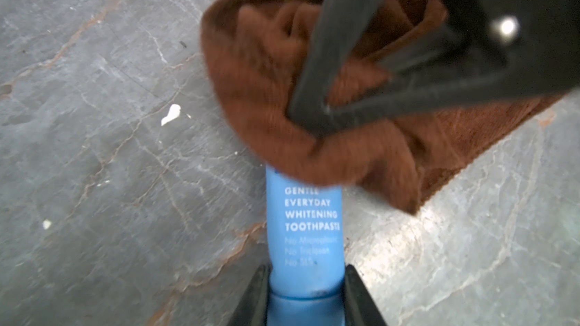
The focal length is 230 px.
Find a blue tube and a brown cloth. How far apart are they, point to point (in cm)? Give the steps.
Blue tube: at (305, 234), depth ≈ 8.1 cm
Brown cloth: at (255, 19), depth ≈ 8.6 cm
Offset in the image plane ≈ 7.5 cm
Depth offset = 8.6 - 8.1 = 0.5 cm
Straight-line distance = sqrt(offset in the image plane^2 + depth offset^2) = sqrt(7.5^2 + 0.5^2) = 7.5 cm
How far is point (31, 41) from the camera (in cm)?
11.4
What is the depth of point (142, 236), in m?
0.100
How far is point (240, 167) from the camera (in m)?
0.111
